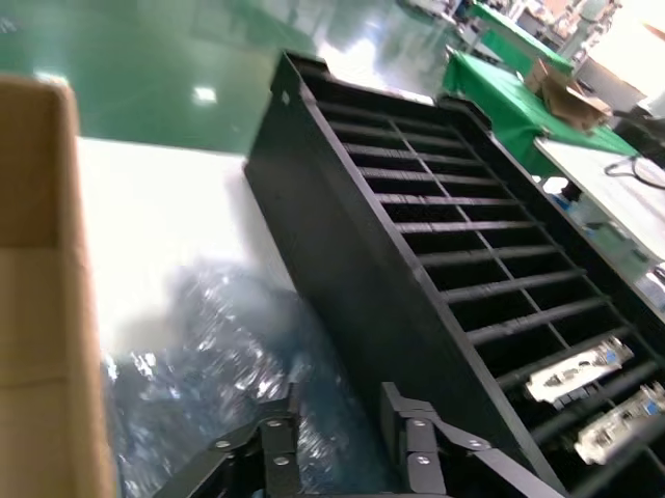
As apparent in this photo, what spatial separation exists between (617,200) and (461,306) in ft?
4.347

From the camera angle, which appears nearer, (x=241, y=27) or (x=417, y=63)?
(x=241, y=27)

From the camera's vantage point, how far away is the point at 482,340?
319 millimetres

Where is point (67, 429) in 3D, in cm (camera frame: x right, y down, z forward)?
(-17.4, 12.1, 26.8)

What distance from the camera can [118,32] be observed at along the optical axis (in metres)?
2.068

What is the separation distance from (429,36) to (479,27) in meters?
0.597

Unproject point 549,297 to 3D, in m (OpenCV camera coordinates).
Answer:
(0.237, 0.054, 0.439)

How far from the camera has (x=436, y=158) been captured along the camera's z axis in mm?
506

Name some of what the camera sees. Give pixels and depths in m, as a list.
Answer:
- box wall (42, 311): 0.309 m
- packaging (208, 352): 0.319 m

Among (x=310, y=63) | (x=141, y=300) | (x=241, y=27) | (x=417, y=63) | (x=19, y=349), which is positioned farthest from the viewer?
(x=417, y=63)

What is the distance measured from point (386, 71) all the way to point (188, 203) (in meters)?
3.383

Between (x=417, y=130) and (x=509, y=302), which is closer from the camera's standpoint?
(x=509, y=302)

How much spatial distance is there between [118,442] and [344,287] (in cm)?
20.3

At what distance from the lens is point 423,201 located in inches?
16.71

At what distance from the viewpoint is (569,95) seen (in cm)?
169.5

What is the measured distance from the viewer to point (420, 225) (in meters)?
0.390

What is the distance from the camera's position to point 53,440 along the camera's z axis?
0.262 meters

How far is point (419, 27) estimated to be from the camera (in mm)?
5215
